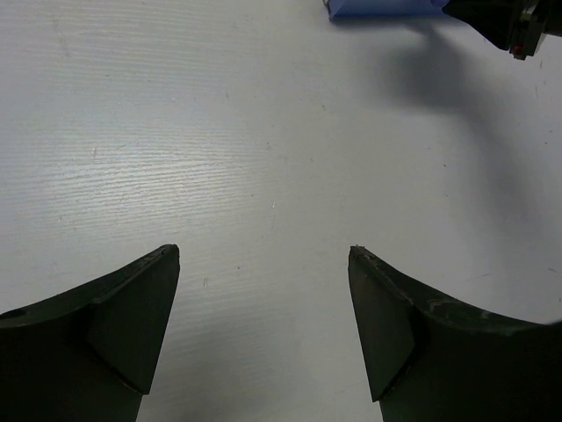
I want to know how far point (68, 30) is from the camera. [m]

0.245 m

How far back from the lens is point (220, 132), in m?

0.279 m

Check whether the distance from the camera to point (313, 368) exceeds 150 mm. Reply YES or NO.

YES

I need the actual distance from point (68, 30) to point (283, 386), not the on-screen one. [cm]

31.2 cm

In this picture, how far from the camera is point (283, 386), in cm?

27.3 cm

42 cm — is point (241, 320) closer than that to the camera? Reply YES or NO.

YES

